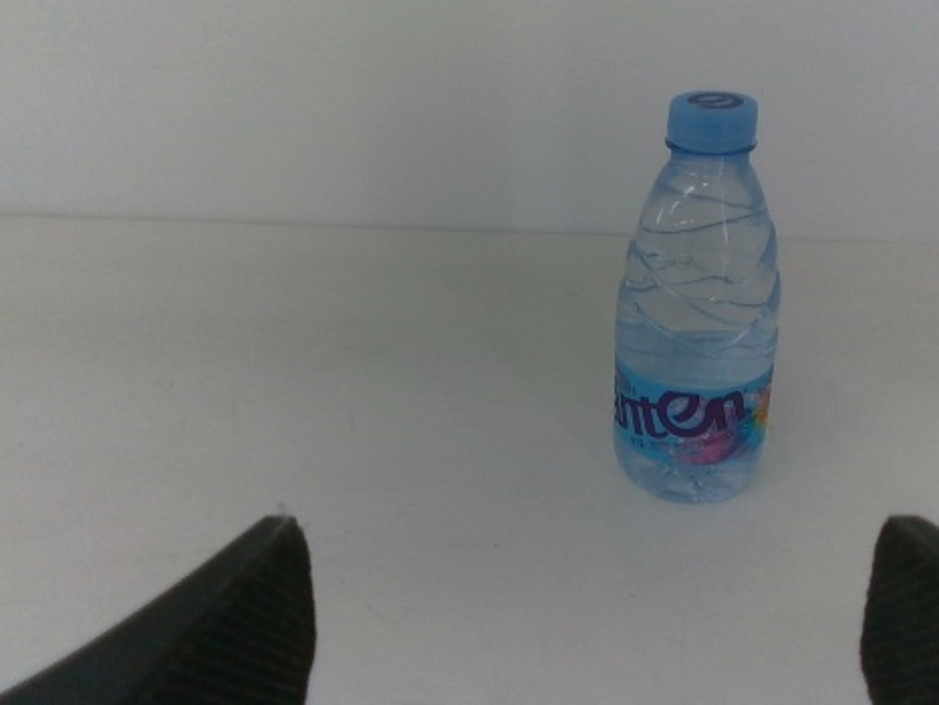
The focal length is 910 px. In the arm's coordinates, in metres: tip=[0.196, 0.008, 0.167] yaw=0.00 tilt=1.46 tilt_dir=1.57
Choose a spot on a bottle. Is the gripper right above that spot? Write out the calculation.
Bottle: at (696, 333)
Where the gripper would land: below the image
Gap right in the image ≈ 0.051 m
Gap up in the image ≈ 0.221 m
Image right, in the arm's axes = (cos(yaw), sin(yaw)) = (cos(0.00), sin(0.00)) = (1.000, 0.000)
Image up, in the arm's axes = (-sin(yaw), cos(yaw)) = (0.000, 1.000)
Move = gap right * image right + gap up * image up = 0.051 * (1.000, 0.000) + 0.221 * (0.000, 1.000) = (0.051, 0.221) m
Goal = tip + move = (0.196, 0.008) + (0.051, 0.221) = (0.247, 0.229) m
Length of the move = sqrt(0.051^2 + 0.221^2) = 0.227 m
Lined up (within 0.02 m)? 0.227 >= 0.02, so no
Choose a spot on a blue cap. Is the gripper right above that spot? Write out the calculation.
Blue cap: at (710, 113)
Where the gripper would land: below the image
Gap right in the image ≈ 0.051 m
Gap up in the image ≈ 0.225 m
Image right, in the arm's axes = (cos(yaw), sin(yaw)) = (cos(0.00), sin(0.00)) = (1.000, 0.000)
Image up, in the arm's axes = (-sin(yaw), cos(yaw)) = (0.000, 1.000)
Move = gap right * image right + gap up * image up = 0.051 * (1.000, 0.000) + 0.225 * (0.000, 1.000) = (0.051, 0.225) m
Goal = tip + move = (0.196, 0.008) + (0.051, 0.225) = (0.247, 0.233) m
Length of the move = sqrt(0.051^2 + 0.225^2) = 0.231 m
Lined up (within 0.02 m)? 0.231 >= 0.02, so no
